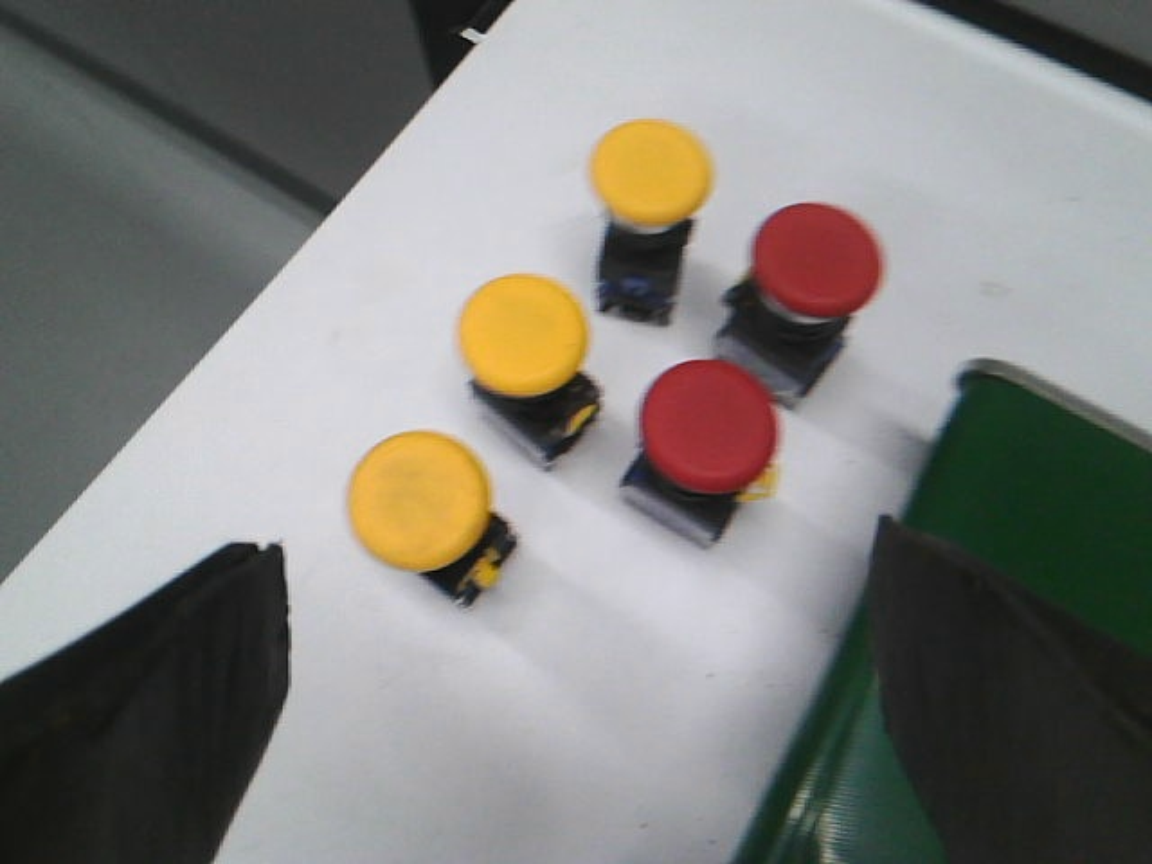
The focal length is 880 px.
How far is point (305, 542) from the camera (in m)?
0.302
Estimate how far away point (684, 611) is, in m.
0.291
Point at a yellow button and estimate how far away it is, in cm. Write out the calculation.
Location: (418, 494)
Endpoints: (348, 500), (490, 500)
Span in pixels = 490 − 348 = 142 px
Actual span ≈ 3.7 cm
Depth = focal length × actual span ÷ span in pixels = 880 × 3.7 ÷ 142 = 22.9 cm
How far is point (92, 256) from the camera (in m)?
1.244
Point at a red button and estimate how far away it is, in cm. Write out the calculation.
Location: (706, 413)
Endpoints: (641, 427), (776, 427)
Span in pixels = 776 − 641 = 135 px
Actual span ≈ 3.6 cm
Depth = focal length × actual span ÷ span in pixels = 880 × 3.6 ÷ 135 = 23.5 cm
